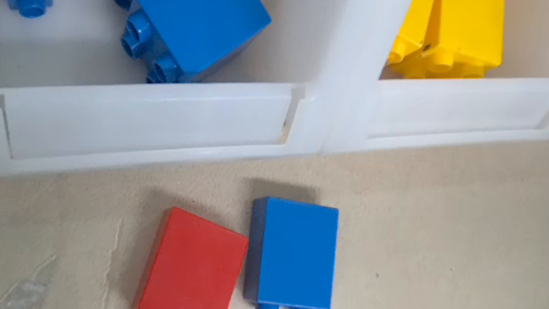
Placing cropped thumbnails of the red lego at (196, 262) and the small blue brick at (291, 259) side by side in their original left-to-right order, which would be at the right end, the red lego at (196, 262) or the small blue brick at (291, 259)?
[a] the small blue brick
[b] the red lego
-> [a] the small blue brick
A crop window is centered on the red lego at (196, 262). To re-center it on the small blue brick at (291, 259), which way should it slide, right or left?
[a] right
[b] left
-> [a] right
